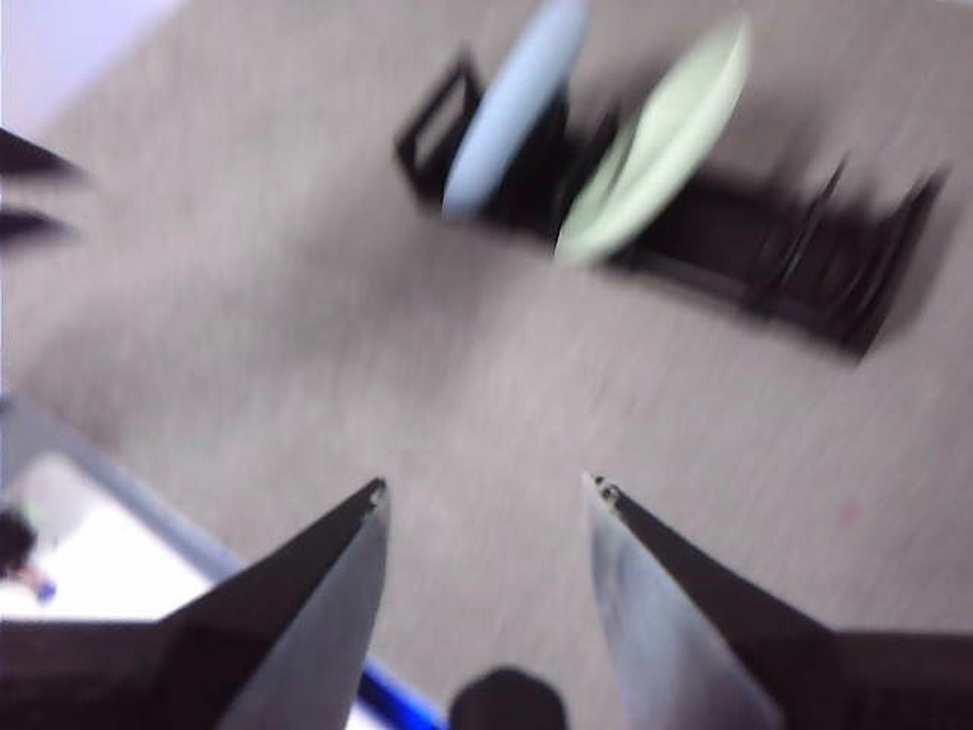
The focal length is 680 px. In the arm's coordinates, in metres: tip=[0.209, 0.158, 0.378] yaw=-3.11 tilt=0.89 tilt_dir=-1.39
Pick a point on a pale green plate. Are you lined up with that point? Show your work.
Pale green plate: pixel (690, 98)
Spot straight below the gripper: (591, 672)
Gap right in the image ≈ 0.095 m
Gap up in the image ≈ 0.340 m
Image right, in the arm's axes = (cos(yaw), sin(yaw)) = (cos(-3.11), sin(-3.11)) = (-1.000, -0.032)
Image up, in the arm's axes = (-sin(yaw), cos(yaw)) = (0.032, -1.000)
Move = gap right × image right + gap up × image up = 0.095 × (-1.000, -0.032) + 0.340 × (0.032, -1.000) = (-0.084, -0.343) m
Goal = tip + move = (0.209, 0.158) + (-0.084, -0.343) = (0.125, -0.185) m
Distance to move = √((-0.084)² + (-0.343)²) = 0.353 m
Lined up (within 0.02 m)? 0.353 ≥ 0.02, so no
